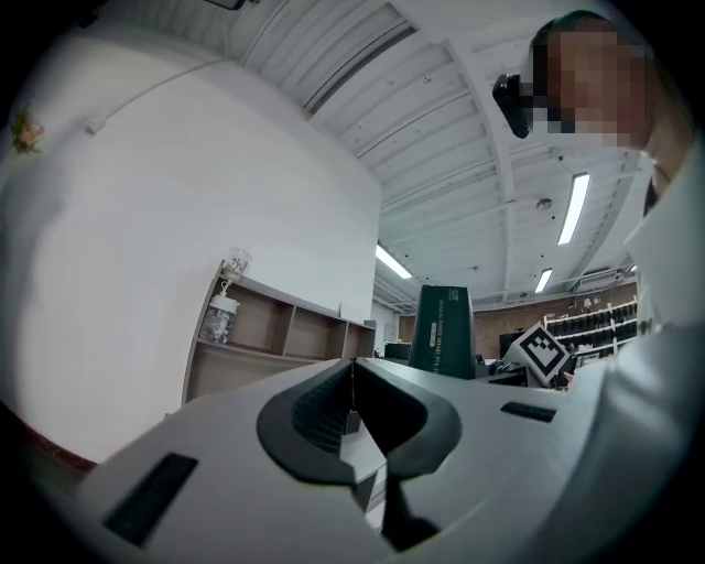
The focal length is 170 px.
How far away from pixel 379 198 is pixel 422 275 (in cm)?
270.1

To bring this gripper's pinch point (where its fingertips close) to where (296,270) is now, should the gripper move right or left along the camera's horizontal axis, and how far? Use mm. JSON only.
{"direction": "left", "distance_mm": 297}

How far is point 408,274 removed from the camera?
290.6 cm

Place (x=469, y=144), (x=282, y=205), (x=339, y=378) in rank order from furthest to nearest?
(x=469, y=144), (x=282, y=205), (x=339, y=378)

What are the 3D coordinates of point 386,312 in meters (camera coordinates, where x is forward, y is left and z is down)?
(4.902, -0.986, 0.960)

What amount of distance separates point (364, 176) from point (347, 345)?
1586 millimetres

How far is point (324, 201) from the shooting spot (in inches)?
41.87

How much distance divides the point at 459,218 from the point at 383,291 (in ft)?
8.59

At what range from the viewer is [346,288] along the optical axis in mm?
1072

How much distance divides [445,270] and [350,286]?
3151mm

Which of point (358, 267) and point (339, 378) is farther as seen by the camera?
point (358, 267)

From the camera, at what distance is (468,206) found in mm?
1857

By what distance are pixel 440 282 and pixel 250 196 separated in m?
4.39

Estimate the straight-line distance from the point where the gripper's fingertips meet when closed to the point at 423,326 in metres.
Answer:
0.12

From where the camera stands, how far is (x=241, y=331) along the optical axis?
0.58 meters

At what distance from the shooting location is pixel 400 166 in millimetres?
1584

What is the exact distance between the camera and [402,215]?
224.8cm

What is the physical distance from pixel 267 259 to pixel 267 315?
0.26m

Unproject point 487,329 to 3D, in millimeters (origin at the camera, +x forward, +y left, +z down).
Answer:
(4299, -4223, 1561)

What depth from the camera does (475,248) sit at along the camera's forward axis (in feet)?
8.51

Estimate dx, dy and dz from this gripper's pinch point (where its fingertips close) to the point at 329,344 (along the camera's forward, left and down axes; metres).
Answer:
(0.749, 0.134, 0.291)

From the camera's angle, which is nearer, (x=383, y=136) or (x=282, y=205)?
(x=282, y=205)

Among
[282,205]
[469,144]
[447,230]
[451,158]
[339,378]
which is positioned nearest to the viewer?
[339,378]

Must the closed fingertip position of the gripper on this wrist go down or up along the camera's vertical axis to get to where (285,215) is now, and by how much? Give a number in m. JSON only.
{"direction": "up", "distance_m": 0.404}

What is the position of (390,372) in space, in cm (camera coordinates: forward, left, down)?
(8.3, -2.0, 5.0)

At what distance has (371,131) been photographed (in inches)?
49.83
